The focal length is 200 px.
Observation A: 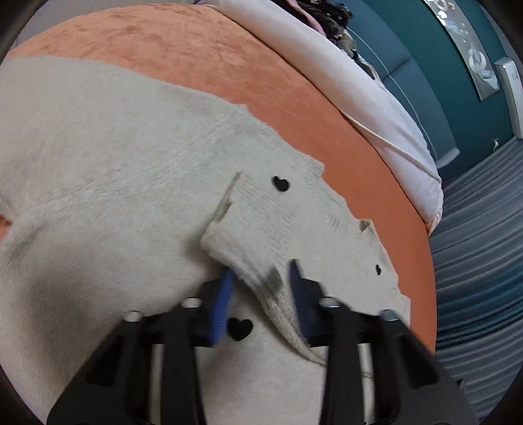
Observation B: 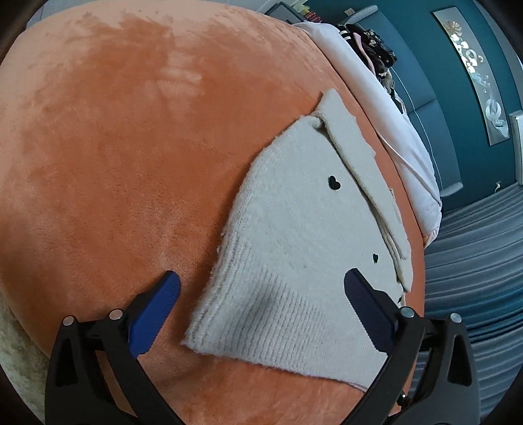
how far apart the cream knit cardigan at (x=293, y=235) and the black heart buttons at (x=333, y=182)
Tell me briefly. Somewhere around 118 mm.
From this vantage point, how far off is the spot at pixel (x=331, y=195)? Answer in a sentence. That's 232 mm.
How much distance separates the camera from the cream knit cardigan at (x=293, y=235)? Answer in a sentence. It's roughly 164 mm from the lens.
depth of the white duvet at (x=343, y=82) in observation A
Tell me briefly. About 472 mm.
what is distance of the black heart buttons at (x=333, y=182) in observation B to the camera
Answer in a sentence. The camera is 244 mm from the black heart buttons at (x=333, y=182) in observation B.
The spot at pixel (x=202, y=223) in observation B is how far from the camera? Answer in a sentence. It's roughly 124 mm from the lens.
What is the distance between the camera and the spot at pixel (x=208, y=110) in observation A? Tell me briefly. Maybe 158 mm.
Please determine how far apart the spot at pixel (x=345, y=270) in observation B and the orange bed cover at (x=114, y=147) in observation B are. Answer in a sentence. It's about 251 mm.
